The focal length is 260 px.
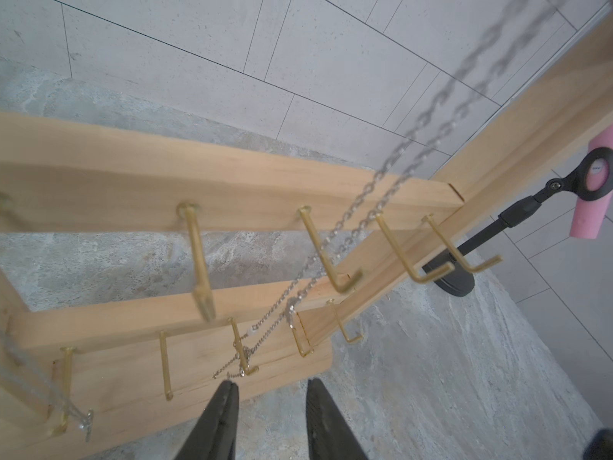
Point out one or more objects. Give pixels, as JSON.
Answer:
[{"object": "silver necklace", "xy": [358, 202]}]

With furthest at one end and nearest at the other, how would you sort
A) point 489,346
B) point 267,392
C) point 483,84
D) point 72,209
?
point 483,84 → point 489,346 → point 267,392 → point 72,209

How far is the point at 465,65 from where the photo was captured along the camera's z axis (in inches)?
20.67

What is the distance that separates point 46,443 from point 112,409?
0.108 feet

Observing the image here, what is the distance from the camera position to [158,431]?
156 millimetres

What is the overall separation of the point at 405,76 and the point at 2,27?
23.22 inches

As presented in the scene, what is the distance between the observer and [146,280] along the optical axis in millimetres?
210

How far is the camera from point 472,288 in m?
0.481

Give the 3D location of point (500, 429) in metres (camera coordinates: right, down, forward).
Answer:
(0.225, 0.219, 0.326)

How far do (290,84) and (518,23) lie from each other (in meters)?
0.390

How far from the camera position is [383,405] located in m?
0.262

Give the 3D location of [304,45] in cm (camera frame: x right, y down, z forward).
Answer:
(-0.6, -27.0, 41.8)

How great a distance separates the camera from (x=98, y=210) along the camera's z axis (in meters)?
0.057

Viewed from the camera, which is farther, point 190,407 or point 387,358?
point 387,358

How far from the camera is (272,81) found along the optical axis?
442 millimetres

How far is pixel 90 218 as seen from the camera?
5.8 centimetres

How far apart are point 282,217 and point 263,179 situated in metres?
0.018

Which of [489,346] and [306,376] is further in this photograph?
[489,346]
